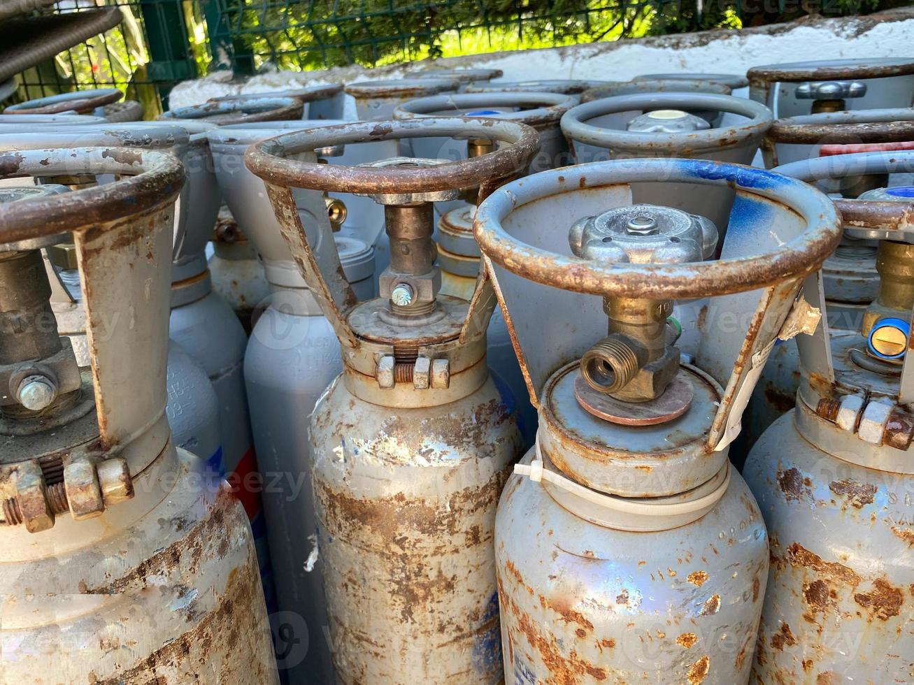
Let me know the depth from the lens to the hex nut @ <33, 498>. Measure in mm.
about 372 mm
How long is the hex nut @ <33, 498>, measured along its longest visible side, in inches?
about 0.9 in
